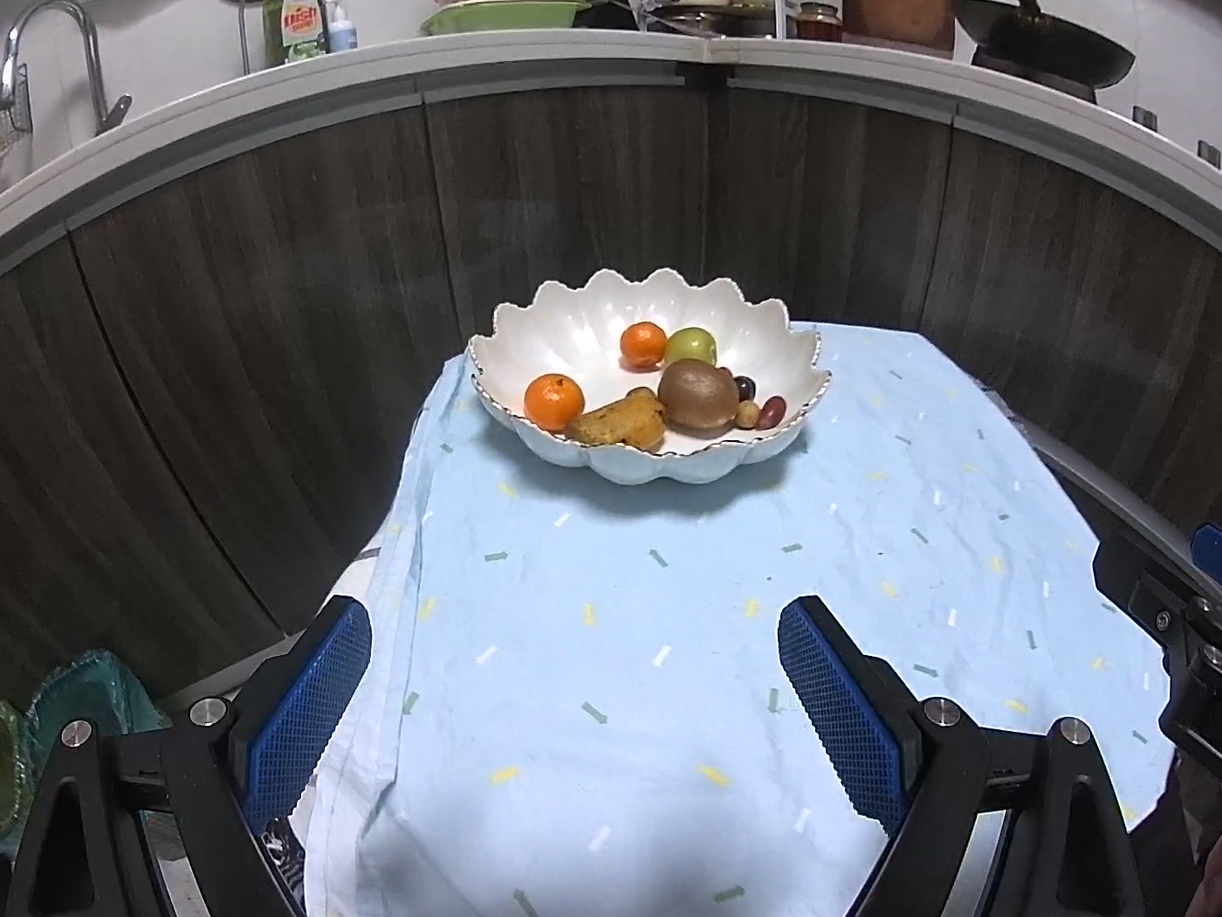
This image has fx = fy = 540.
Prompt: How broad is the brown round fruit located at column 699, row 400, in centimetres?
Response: ~6.1 centimetres

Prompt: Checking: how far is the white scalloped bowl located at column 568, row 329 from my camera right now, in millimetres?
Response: ~504 millimetres

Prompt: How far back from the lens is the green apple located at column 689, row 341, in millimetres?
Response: ~445 millimetres

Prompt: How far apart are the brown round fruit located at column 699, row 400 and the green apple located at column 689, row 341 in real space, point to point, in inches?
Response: ~3.2 inches

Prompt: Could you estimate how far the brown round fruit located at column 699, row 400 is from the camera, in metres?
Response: ~0.389 metres

